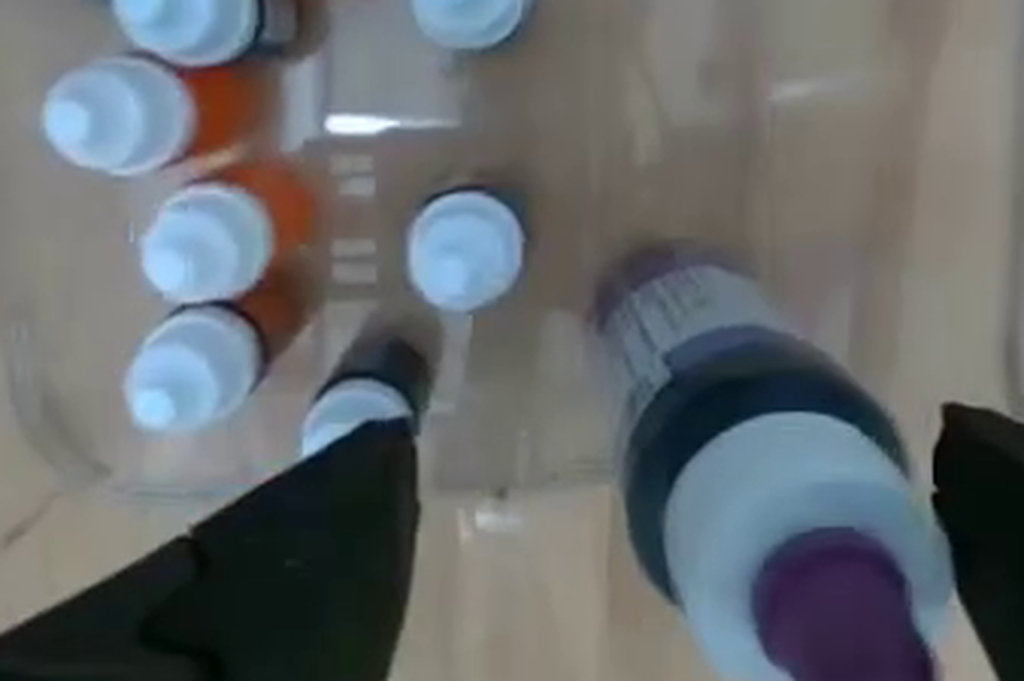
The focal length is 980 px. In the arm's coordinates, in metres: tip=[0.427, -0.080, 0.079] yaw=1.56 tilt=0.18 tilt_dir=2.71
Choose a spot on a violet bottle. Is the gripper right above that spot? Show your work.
Violet bottle: at (768, 513)
Going straight down, the gripper lands at: (663, 425)
Gap right in the picture ≈ 0.008 m
Gap up in the picture ≈ -0.005 m
Picture right, in the arm's axes = (cos(yaw), sin(yaw)) = (cos(1.56), sin(1.56)) = (0.011, 1.000)
Picture up, in the arm's axes = (-sin(yaw), cos(yaw)) = (-1.000, 0.011)
Move = gap right · picture right + gap up · picture up = 0.008 · (0.011, 1.000) + (-0.005) · (-1.000, 0.011) = (0.005, 0.008) m
Goal = tip + move = (0.427, -0.080) + (0.005, 0.008) = (0.432, -0.072) m
Distance to move = √(0.005² + 0.008²) = 0.009 m
Lined up (within 0.02 m)? 0.009 < 0.02, so yes
